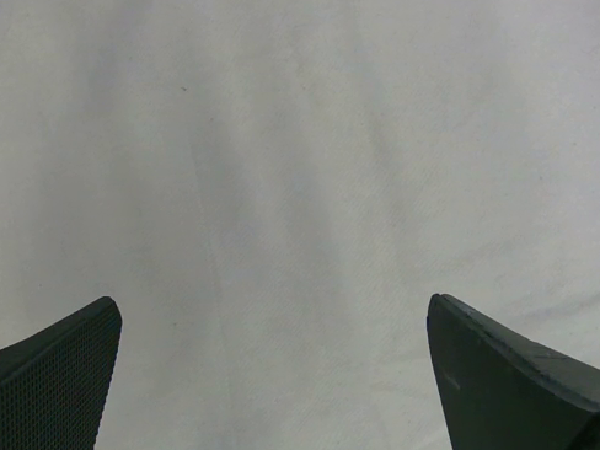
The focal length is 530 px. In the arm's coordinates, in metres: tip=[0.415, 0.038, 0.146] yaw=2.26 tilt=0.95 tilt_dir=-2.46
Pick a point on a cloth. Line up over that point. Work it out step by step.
Cloth: pixel (262, 138)
Where the gripper would land: (267, 296)
Gap right in the image ≈ -0.004 m
Gap up in the image ≈ 0.081 m
Image right, in the arm's axes = (cos(yaw), sin(yaw)) = (cos(2.26), sin(2.26)) = (-0.636, 0.772)
Image up, in the arm's axes = (-sin(yaw), cos(yaw)) = (-0.772, -0.636)
Move = gap right · image right + gap up · image up = -0.004 · (-0.636, 0.772) + 0.081 · (-0.772, -0.636) = (-0.060, -0.055) m
New position = tip + move = (0.415, 0.038) + (-0.060, -0.055) = (0.355, -0.017) m
Length of the move = √((-0.060)² + (-0.055)²) = 0.081 m
Lined up to begin with (within 0.02 m)? 0.081 ≥ 0.02, so no
